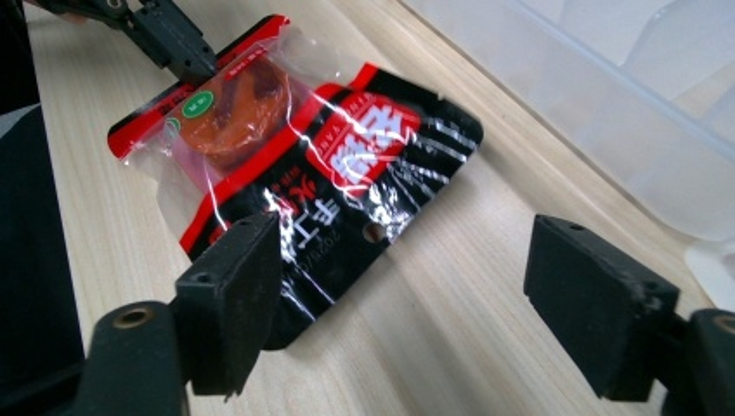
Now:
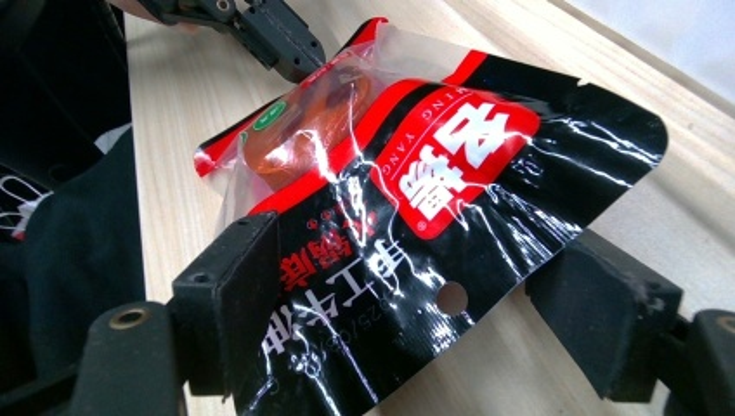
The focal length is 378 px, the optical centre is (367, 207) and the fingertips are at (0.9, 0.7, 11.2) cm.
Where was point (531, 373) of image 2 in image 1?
[398, 282]
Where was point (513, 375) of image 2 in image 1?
[388, 285]
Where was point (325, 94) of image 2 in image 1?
[250, 86]
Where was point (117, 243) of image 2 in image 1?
[20, 224]
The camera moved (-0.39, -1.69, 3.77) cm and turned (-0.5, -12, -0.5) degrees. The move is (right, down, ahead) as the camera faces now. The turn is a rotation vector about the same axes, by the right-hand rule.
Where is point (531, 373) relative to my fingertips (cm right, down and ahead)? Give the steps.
Same point in image 1: (398, 282)
Lens distortion: small
With the camera's turn undone = (398, 282) rotated by (0.5, 12, 0.5) degrees = (480, 282)
Parallax in y = 282 - 373 = -91 px
Pixels from centre = 282 - 207 = 75 px
Depth = (focal length * move down - pixels from centre * move ahead) / parallax = (378 * (-1.69) - 75 * 3.77) / (-91) = (-638.82 - 282.75) / (-91) = -921.57 / (-91) = 10.1 cm
Right of the camera = (x - centre x) * depth / focal length = (531 - 367) * 10.1 / 378 = 4.4 cm
Down from the camera = (y - centre y) * depth / focal length = (373 - 207) * 10.1 / 378 = 4.4 cm
From the fingertips = (right, down, depth) - fingertips = (4.4, 4.4, 10.1) - (0.9, 0.7, 11.2) = (3.5, 3.7, -1.1) cm
Would closing now pinch that exact spot? no
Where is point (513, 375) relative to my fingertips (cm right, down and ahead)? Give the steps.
Same point in image 1: (388, 285)
Lens distortion: small
With the camera's turn undone = (388, 285) rotated by (0.5, 12, 0.5) degrees = (469, 285)
Parallax in y = 285 - 375 = -90 px
Pixels from centre = 285 - 207 = 78 px
Depth = (focal length * move down - pixels from centre * move ahead) / parallax = (378 * (-1.69) - 78 * 3.77) / (-90) = (-638.82 - 294.06) / (-90) = -932.88 / (-90) = 10.4 cm
Right of the camera = (x - centre x) * depth / focal length = (513 - 367) * 10.4 / 378 = 4.0 cm
Down from the camera = (y - centre y) * depth / focal length = (375 - 207) * 10.4 / 378 = 4.6 cm
From the fingertips = (right, down, depth) - fingertips = (4.0, 4.6, 10.4) - (0.9, 0.7, 11.2) = (3.1, 3.9, -0.8) cm
Would closing now pinch that exact spot? no
